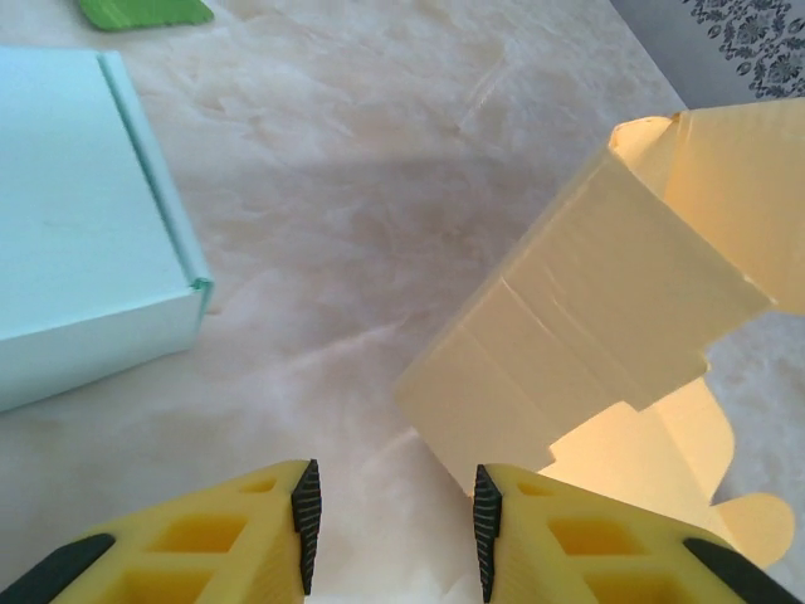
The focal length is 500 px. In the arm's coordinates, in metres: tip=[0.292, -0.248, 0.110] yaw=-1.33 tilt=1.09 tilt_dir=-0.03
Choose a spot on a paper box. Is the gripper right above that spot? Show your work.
Paper box: at (107, 283)
Going straight down, the gripper lands at: (265, 543)
Offset right in the picture ≈ -0.065 m
Offset up in the picture ≈ 0.057 m
Picture right, in the arm's axes = (cos(yaw), sin(yaw)) = (cos(-1.33), sin(-1.33)) = (0.238, -0.971)
Picture up, in the arm's axes = (-sin(yaw), cos(yaw)) = (0.971, 0.238)
Move = offset right · picture right + offset up · picture up = -0.065 · (0.238, -0.971) + 0.057 · (0.971, 0.238) = (0.040, 0.077) m
New position = tip + move = (0.292, -0.248) + (0.040, 0.077) = (0.332, -0.171) m
Length of the move = √(0.040² + 0.077²) = 0.087 m
Lined up (within 0.02 m)? 0.087 ≥ 0.02, so no
